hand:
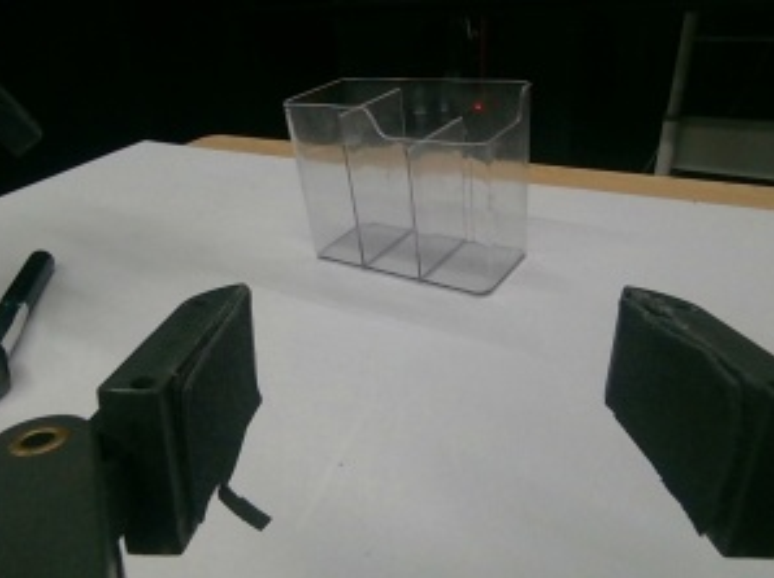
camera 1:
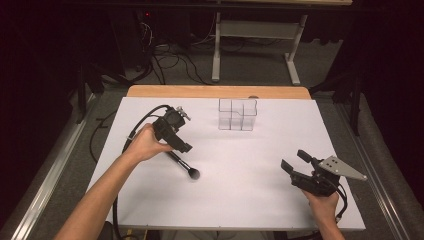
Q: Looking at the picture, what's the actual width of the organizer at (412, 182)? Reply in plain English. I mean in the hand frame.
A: My estimate is 13.2 centimeters.
